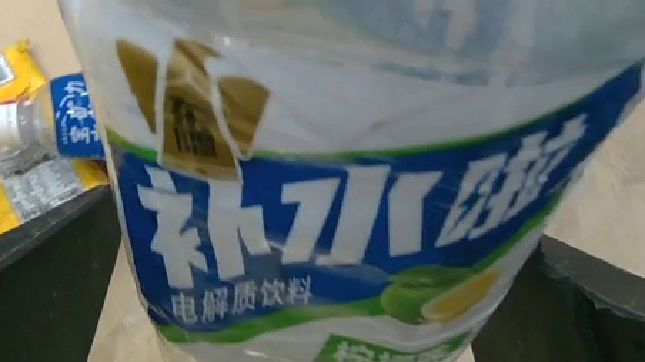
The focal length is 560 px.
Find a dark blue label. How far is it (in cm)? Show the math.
Pixel: (73, 114)
Opposite edges: (63, 78), (82, 156)
Size in pixels = √((82 − 63)² + (156 − 78)²) = 80 px
True size ≈ 5.9 cm
Distance = focal length × true size ÷ size in pixels = 560 × 5.9 ÷ 80 = 41.3 cm
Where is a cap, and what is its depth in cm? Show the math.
Pixel: (0, 119)
Opposite edges: (3, 104), (3, 146)
Size in pixels = 146 − 104 = 42 px
True size ≈ 3.0 cm
Distance = focal length × true size ÷ size in pixels = 560 × 3.0 ÷ 42 = 40.0 cm
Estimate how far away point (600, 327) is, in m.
0.076
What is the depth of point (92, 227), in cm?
11.9
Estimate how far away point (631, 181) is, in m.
0.430
